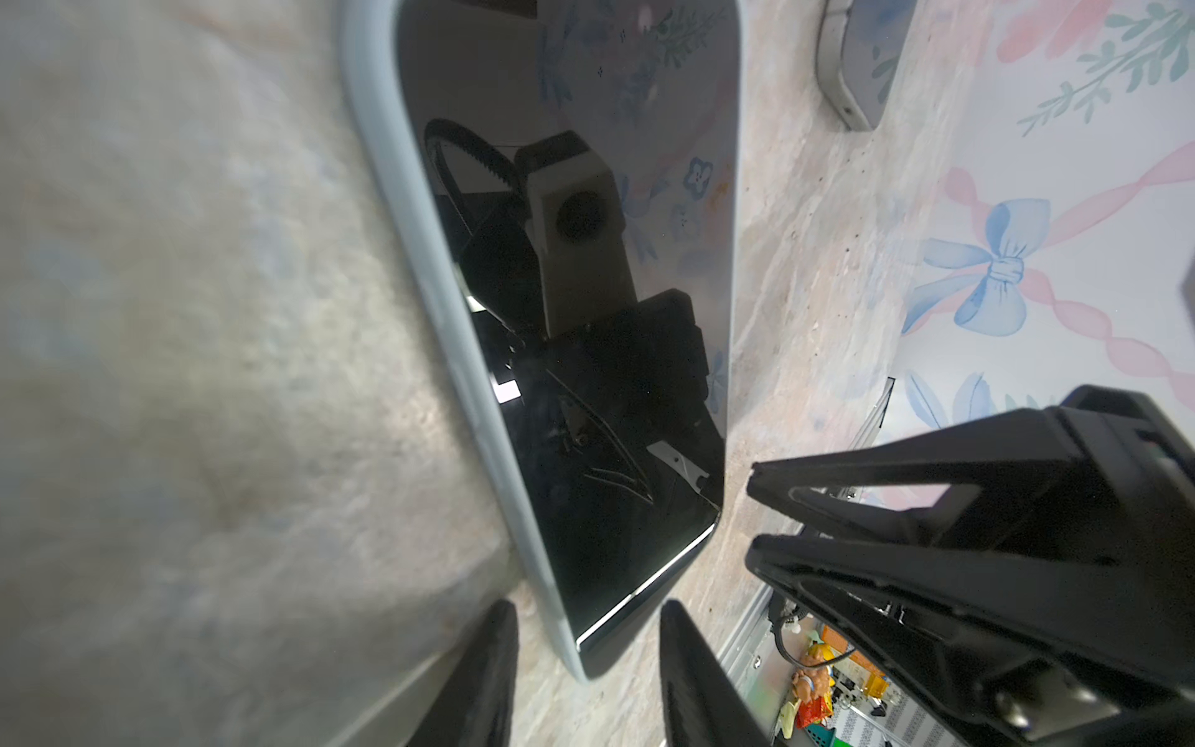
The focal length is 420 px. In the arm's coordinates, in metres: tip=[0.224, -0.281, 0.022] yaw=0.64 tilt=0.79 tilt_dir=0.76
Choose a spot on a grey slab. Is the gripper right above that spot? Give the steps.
Grey slab: pixel (854, 58)
Where the gripper would land: (570, 613)
Offset right in the picture ~ 0.134 m
Offset up in the picture ~ 0.125 m
Picture right, in the arm's axes = (cos(yaw), sin(yaw)) = (cos(0.64), sin(0.64)) = (0.802, 0.597)
Picture up, in the arm's axes = (-sin(yaw), cos(yaw)) = (-0.597, 0.802)
Move = offset right * picture right + offset up * picture up = 0.134 * (0.802, 0.597) + 0.125 * (-0.597, 0.802) = (0.033, 0.180) m
New position = tip + move = (0.224, -0.281) + (0.033, 0.180) = (0.257, -0.101) m
Distance to move = sqrt(0.033**2 + 0.180**2) = 0.183 m
Lined up (within 0.02 m)? 0.183 >= 0.02, so no
